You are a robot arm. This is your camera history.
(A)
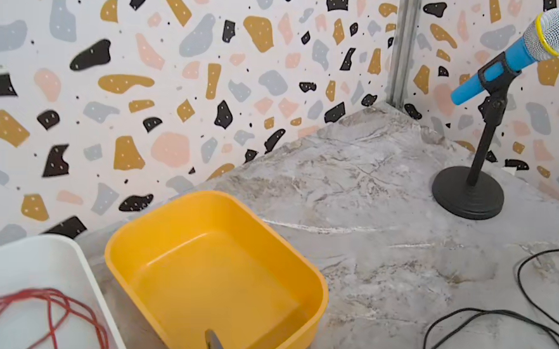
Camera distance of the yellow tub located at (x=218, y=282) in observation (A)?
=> I'd estimate 53.3 cm.
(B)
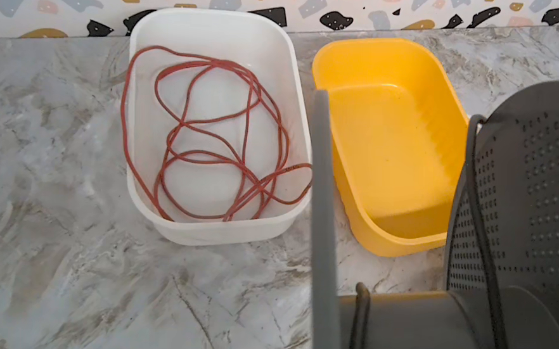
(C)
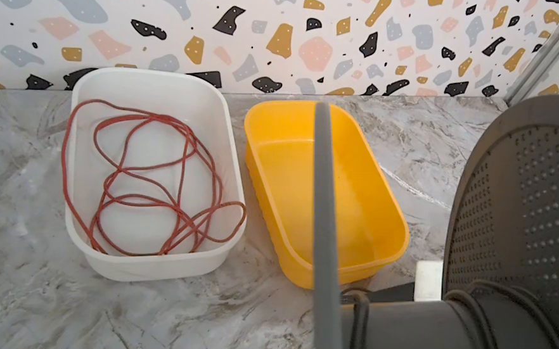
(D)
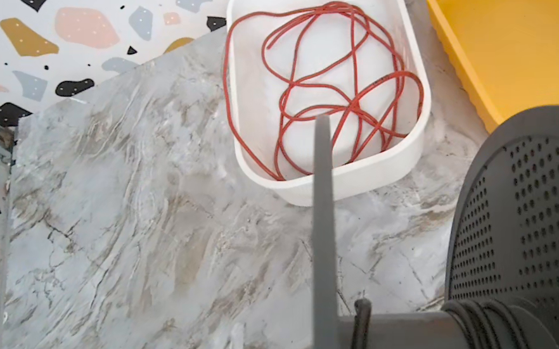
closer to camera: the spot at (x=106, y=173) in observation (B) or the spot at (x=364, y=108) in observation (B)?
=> It looks like the spot at (x=106, y=173) in observation (B) is nearer.
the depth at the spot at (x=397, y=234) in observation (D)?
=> Approximately 34.3 cm.
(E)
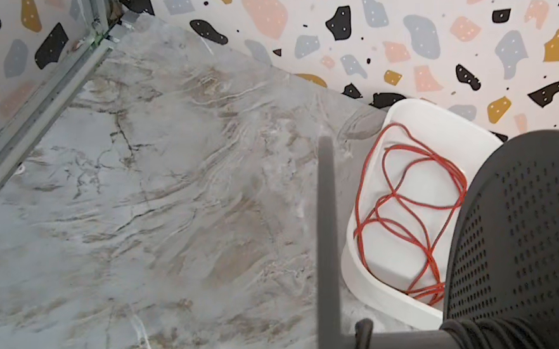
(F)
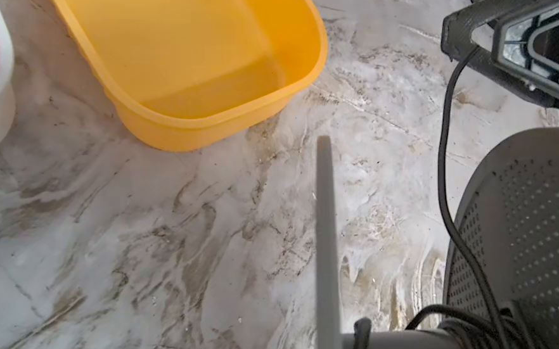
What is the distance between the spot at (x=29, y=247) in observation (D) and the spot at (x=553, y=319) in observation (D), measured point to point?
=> Just about 52.6 cm.
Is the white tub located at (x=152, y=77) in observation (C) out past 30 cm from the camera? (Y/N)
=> Y
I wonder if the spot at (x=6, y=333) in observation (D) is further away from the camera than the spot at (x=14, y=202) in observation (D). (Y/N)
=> N
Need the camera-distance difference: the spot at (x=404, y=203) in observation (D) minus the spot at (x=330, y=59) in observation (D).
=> About -9.9 cm.
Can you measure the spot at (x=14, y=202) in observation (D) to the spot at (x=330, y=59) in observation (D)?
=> Roughly 39.3 cm in a straight line.
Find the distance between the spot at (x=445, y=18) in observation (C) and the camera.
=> It's about 70.1 cm away.
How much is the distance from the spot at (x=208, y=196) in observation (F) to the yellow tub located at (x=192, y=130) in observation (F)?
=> ~6.4 cm
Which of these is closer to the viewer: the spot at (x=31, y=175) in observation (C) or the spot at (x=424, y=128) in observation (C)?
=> Pretty sure it's the spot at (x=31, y=175) in observation (C).
